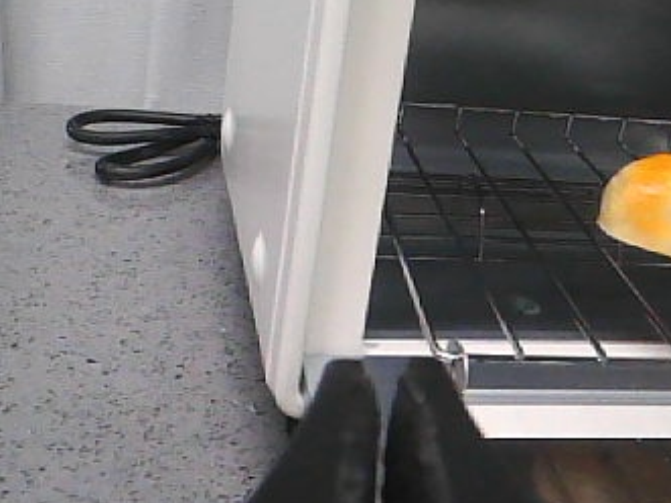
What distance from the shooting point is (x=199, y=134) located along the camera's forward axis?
21.36 inches

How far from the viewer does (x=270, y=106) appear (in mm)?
317

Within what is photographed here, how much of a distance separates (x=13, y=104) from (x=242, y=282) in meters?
0.24

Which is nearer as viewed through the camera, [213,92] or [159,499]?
[159,499]

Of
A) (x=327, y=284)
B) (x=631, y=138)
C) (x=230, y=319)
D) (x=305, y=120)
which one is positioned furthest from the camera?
(x=631, y=138)

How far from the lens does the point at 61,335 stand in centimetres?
37.5

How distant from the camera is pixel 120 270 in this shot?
422 millimetres

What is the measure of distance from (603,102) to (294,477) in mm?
479

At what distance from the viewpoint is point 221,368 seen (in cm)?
36.7

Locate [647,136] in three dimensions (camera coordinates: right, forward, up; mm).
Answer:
(162, 508, 59)

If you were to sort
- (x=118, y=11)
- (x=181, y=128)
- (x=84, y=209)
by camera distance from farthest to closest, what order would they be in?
(x=118, y=11), (x=181, y=128), (x=84, y=209)

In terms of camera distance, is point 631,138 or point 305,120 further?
point 631,138

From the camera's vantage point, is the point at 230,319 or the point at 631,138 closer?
the point at 230,319

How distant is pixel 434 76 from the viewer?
506 millimetres

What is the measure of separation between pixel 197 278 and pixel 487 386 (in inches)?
6.68

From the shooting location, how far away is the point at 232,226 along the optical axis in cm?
47.4

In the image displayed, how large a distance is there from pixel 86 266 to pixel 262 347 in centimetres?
13.8

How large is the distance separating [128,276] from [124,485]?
0.421 ft

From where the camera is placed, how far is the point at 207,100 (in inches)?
24.23

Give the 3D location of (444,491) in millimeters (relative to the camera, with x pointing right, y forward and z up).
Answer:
(9, 84, -20)

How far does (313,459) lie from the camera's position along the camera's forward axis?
89 mm

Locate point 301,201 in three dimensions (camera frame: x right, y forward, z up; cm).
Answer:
(-0.9, 27.0, 1.3)

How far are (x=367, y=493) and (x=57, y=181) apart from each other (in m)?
0.43
